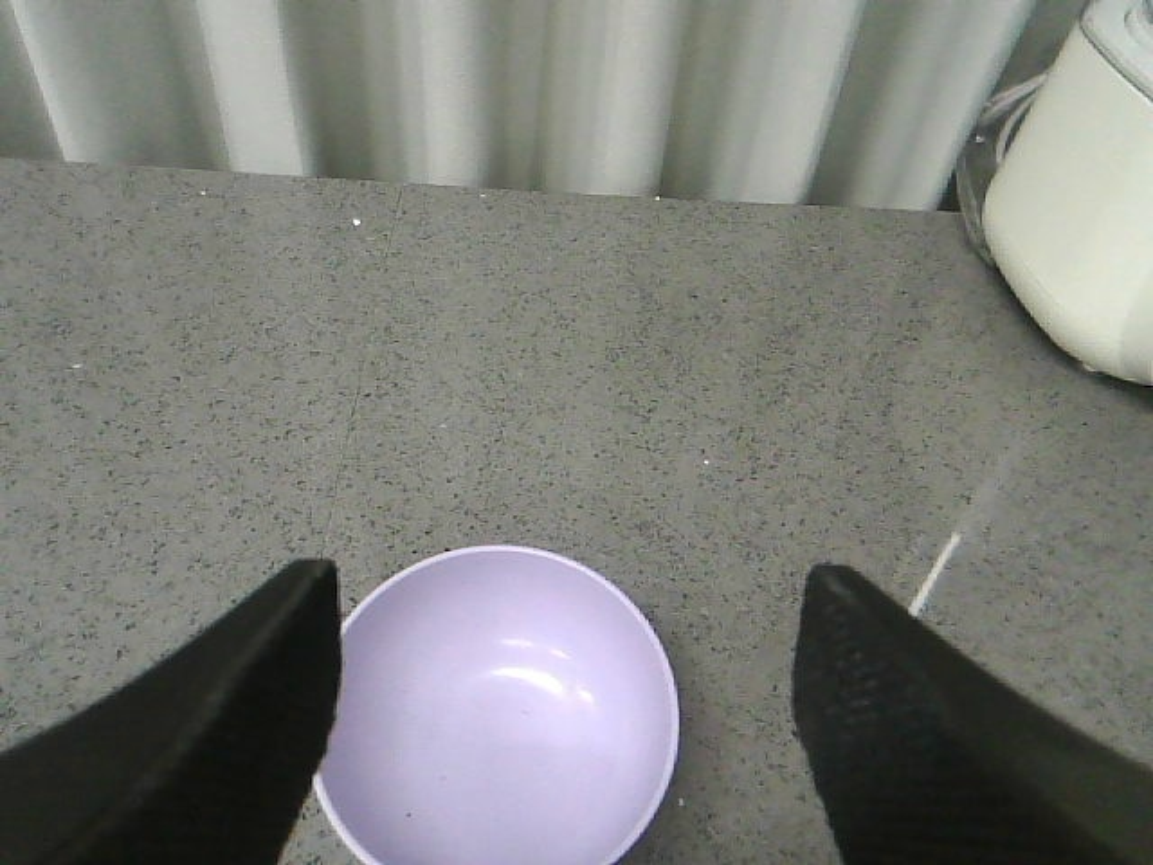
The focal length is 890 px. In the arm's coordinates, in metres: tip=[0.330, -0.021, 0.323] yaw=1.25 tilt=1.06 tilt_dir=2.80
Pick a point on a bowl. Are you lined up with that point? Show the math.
Bowl: pixel (507, 728)
Spot straight below the gripper: below the image
Error right in the image ≈ -0.006 m
Error up in the image ≈ 0.080 m
Image right, in the arm's axes = (cos(yaw), sin(yaw)) = (cos(1.25), sin(1.25)) = (0.315, 0.949)
Image up, in the arm's axes = (-sin(yaw), cos(yaw)) = (-0.949, 0.315)
Move = error right × image right + error up × image up = -0.006 × (0.315, 0.949) + 0.080 × (-0.949, 0.315) = (-0.078, 0.020) m
Goal = tip + move = (0.330, -0.021) + (-0.078, 0.020) = (0.252, -0.001) m
Length of the move = √((-0.078)² + 0.020²) = 0.081 m
Lined up (within 0.02 m)? 0.081 ≥ 0.02, so no
